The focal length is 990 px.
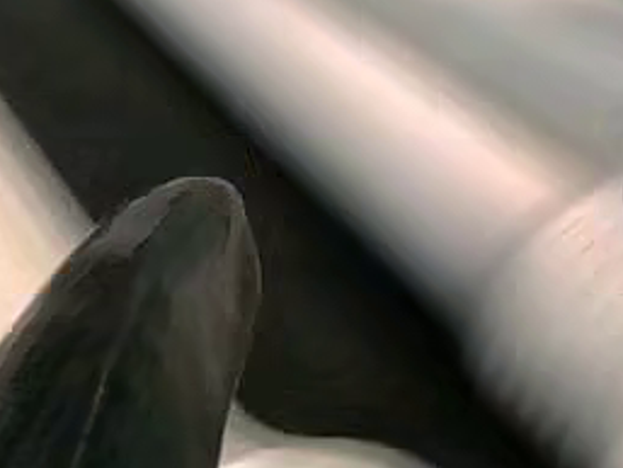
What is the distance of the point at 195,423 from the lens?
79 millimetres

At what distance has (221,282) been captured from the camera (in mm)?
91

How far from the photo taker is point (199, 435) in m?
0.081

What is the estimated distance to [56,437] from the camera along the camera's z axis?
0.063 metres

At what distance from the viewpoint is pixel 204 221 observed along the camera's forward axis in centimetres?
9.1

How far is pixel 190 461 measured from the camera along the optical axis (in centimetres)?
7.8
